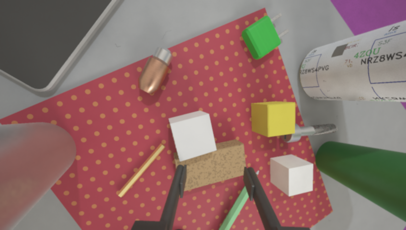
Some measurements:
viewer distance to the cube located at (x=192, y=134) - 5.8 inches
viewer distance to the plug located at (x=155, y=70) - 5.8 inches
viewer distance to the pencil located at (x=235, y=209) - 7.7 inches
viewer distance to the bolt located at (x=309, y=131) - 7.9 inches
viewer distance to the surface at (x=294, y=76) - 8.3 inches
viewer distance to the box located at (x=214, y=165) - 6.7 inches
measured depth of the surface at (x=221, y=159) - 6.8 inches
